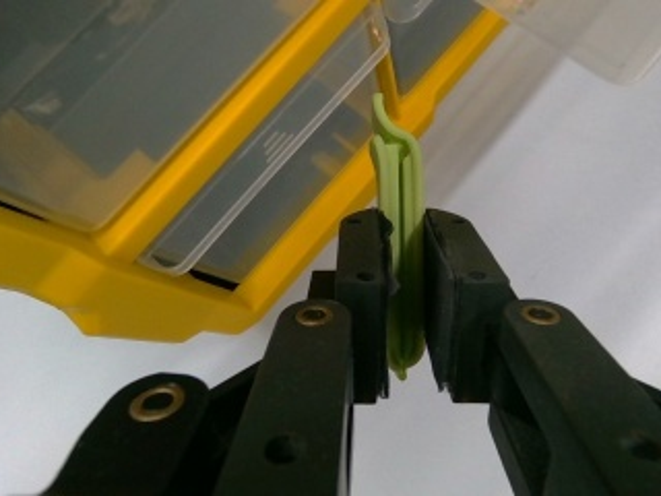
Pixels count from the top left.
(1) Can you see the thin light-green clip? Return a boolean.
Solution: True
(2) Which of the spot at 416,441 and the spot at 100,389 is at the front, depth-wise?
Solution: The spot at 416,441.
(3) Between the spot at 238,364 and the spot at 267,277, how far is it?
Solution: 0.053 meters.
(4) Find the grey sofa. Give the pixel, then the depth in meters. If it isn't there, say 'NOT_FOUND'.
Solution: NOT_FOUND
